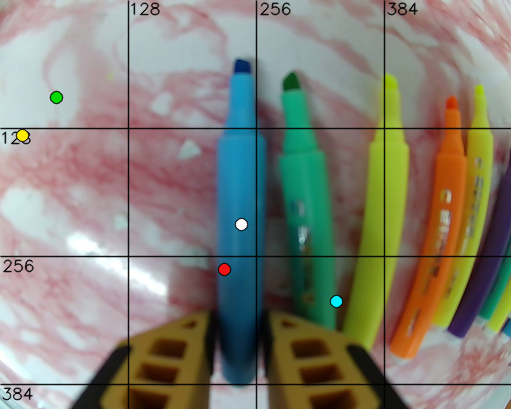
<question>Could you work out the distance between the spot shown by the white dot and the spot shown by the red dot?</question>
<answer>~1.6 centimetres</answer>
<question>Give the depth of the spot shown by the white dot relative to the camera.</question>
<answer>~7.6 centimetres</answer>
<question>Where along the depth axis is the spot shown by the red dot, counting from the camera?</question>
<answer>~8.0 centimetres</answer>
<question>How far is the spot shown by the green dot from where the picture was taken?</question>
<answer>~8.5 centimetres</answer>
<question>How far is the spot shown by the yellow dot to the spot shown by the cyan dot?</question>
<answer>~15.4 centimetres</answer>
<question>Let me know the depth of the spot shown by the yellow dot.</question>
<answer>~8.6 centimetres</answer>
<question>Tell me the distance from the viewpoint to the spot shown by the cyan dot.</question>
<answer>~9.5 centimetres</answer>
